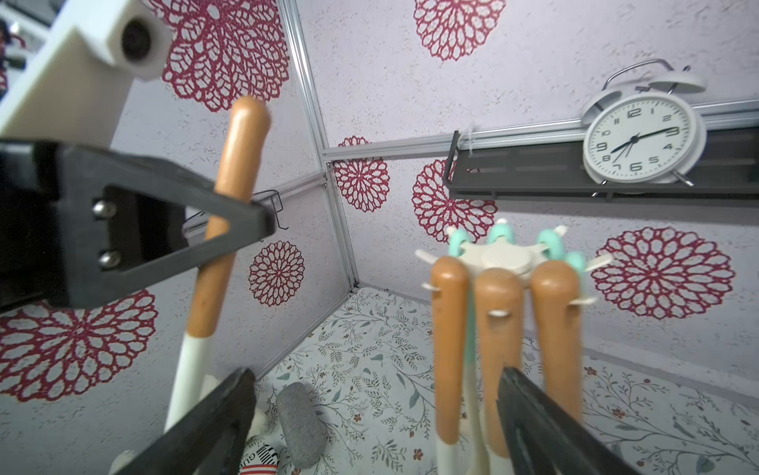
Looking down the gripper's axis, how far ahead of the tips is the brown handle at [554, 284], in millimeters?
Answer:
35
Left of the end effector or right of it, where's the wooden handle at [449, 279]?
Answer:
right
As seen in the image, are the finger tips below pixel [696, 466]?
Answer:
no
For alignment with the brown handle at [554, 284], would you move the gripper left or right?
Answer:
right
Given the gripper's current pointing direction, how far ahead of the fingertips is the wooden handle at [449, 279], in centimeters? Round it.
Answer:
5
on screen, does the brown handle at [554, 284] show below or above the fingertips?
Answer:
above
